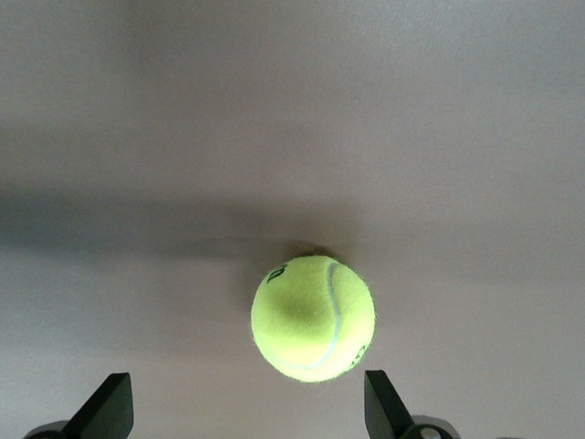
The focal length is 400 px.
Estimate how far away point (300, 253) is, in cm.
23.1
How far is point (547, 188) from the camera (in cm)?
19.9
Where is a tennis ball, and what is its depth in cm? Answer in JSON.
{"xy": [313, 318], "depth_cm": 18.7}
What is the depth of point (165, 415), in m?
0.321
